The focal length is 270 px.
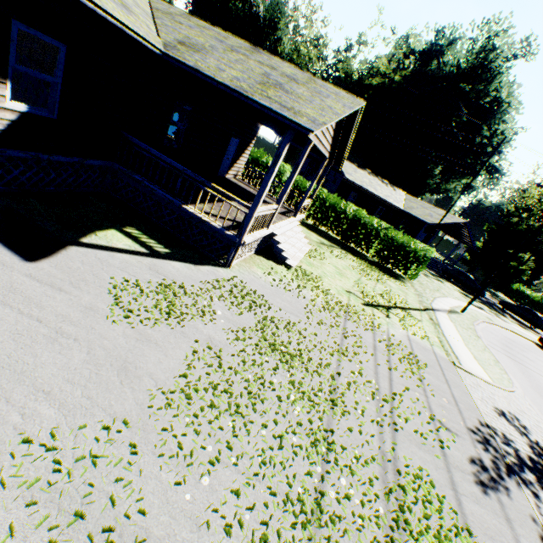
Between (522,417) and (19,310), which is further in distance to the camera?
(522,417)

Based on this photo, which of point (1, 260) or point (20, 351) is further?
point (1, 260)

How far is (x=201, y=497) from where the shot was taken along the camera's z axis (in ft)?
10.6

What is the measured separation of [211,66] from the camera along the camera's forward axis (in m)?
7.16

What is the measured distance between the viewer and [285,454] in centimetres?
420

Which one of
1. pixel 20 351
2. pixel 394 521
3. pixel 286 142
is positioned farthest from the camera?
pixel 286 142

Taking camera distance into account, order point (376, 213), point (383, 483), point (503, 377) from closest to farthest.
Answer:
point (383, 483) → point (503, 377) → point (376, 213)

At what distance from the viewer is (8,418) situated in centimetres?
304

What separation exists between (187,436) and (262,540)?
148cm

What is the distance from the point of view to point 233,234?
26.9 ft

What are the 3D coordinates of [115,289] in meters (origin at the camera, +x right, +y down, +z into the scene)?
(-3.16, 0.37, 5.51)

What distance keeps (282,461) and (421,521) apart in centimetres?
251

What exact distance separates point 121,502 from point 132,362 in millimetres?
1854

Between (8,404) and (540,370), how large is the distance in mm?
23226

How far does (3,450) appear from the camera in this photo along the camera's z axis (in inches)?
110

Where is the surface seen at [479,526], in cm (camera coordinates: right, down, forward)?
(364, 445, 474)

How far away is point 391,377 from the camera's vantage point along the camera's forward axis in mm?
7605

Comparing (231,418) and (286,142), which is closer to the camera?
(231,418)

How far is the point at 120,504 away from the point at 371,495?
364cm

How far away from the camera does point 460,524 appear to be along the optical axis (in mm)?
4586

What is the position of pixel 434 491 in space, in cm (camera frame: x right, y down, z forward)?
(296, 399, 493)

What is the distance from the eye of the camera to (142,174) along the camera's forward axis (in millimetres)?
8594

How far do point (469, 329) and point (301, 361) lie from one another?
14.8 meters
